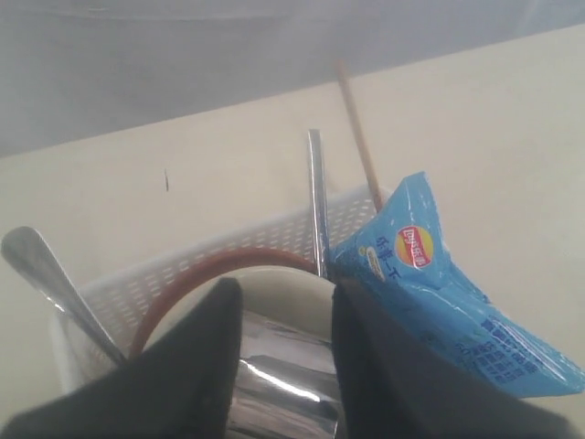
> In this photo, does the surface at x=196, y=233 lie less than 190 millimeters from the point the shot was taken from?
no
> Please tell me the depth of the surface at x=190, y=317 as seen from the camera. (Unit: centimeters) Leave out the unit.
9.2
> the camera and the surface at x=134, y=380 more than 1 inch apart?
yes
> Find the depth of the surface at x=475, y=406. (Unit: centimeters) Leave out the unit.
6.1
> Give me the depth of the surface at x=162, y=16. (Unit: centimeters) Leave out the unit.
64.5
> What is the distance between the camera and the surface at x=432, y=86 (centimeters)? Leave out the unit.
51.0
